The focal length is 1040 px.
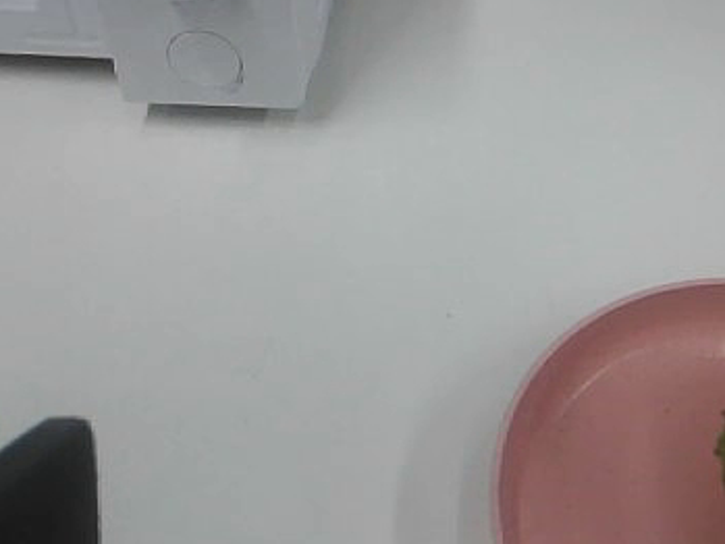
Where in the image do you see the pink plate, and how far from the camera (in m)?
(607, 495), 0.380 m

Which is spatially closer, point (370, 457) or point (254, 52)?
point (370, 457)

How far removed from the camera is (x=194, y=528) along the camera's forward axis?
39.1 centimetres

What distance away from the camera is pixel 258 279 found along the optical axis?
46.9 cm

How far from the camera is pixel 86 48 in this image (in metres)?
0.538

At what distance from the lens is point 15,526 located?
0.320 feet

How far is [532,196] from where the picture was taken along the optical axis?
1.630 feet

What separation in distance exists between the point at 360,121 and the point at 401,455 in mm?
201

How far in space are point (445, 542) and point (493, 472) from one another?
34mm

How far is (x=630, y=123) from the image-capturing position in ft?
1.737

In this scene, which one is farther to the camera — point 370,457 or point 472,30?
point 472,30

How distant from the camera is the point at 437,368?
431 mm

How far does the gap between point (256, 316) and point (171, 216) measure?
77mm

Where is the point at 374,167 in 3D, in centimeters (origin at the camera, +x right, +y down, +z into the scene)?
(0.6, -5.2, 51.5)

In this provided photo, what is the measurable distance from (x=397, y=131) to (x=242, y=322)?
0.141m

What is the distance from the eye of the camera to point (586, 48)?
57.4 centimetres

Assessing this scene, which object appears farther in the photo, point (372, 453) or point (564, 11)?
point (564, 11)

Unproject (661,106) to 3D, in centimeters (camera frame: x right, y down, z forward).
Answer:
(15.8, -8.7, 53.7)
